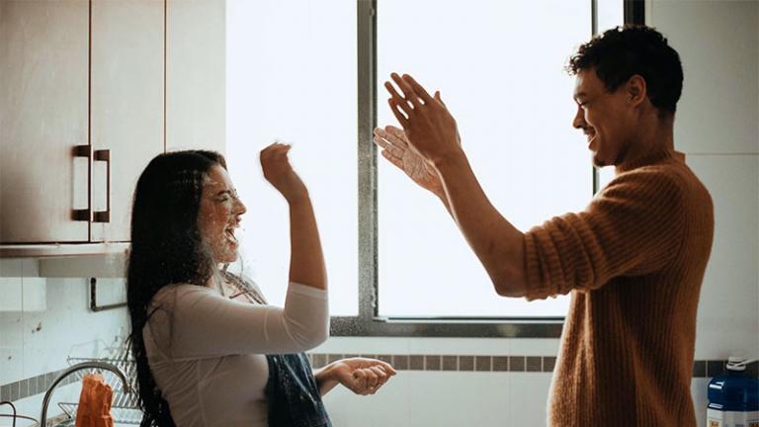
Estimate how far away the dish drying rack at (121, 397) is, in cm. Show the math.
Edges: (57, 403), (137, 403)
Real size ≈ 16.3 cm
Apparent size = 137 − 57 = 80 px
Focal length ≈ 740 px
Depth = focal length × real size / apparent size = 740 × 16.3 / 80 = 150.8 cm
